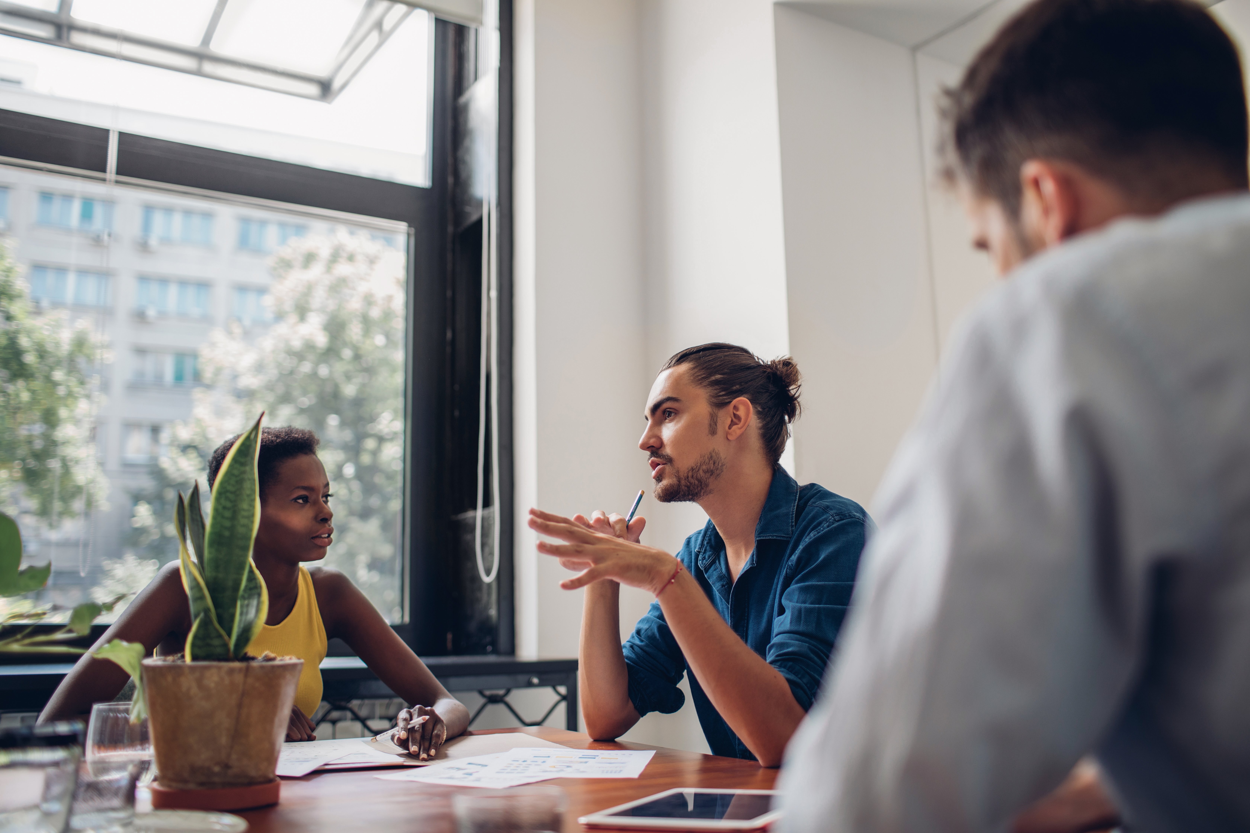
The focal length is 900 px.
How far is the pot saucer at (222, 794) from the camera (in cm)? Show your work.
Edge pixels: (151, 797), (279, 794)
Real span ≈ 12.6 cm
Apparent span = √((279 − 151)² + (797 − 794)²) = 128 px
Distance = focal length × real span ÷ apparent span = 900 × 12.6 ÷ 128 = 88.6 cm
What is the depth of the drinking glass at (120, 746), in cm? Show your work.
Edge pixels: (118, 702), (118, 771)
Real span ≈ 7.6 cm
Apparent span = 771 − 702 = 69 px
Distance = focal length × real span ÷ apparent span = 900 × 7.6 ÷ 69 = 99.1 cm
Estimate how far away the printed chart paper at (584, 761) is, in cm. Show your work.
Edge pixels: (498, 761), (647, 764)
Real span ≈ 19.2 cm
Apparent span = √((647 − 498)² + (764 − 761)²) = 149 px
Distance = focal length × real span ÷ apparent span = 900 × 19.2 ÷ 149 = 116.0 cm
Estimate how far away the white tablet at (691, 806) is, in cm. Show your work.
Edge pixels: (581, 817), (778, 816)
Real span ≈ 18.7 cm
Apparent span = √((778 − 581)² + (817 − 816)²) = 197 px
Distance = focal length × real span ÷ apparent span = 900 × 18.7 ÷ 197 = 85.4 cm
